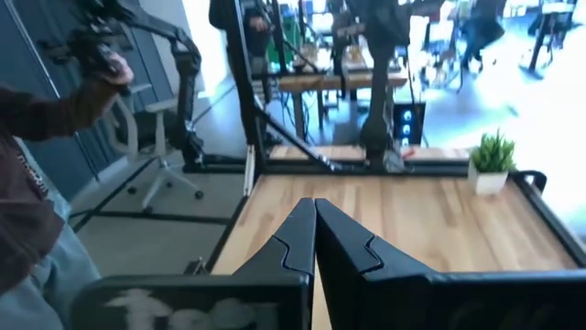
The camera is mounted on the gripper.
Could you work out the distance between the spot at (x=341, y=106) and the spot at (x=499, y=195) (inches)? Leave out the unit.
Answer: 110.7
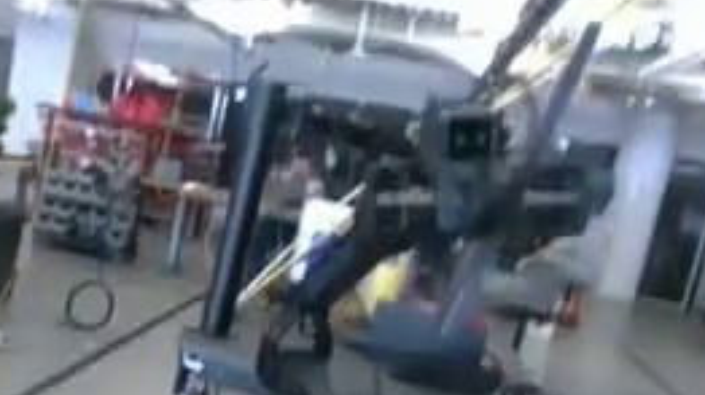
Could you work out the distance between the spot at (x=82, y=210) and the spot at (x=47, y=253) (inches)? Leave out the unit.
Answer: 12.8
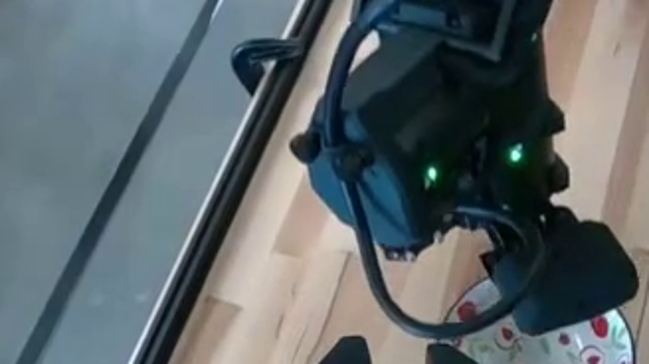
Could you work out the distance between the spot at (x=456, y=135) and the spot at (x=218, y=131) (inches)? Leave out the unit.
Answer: 68.3
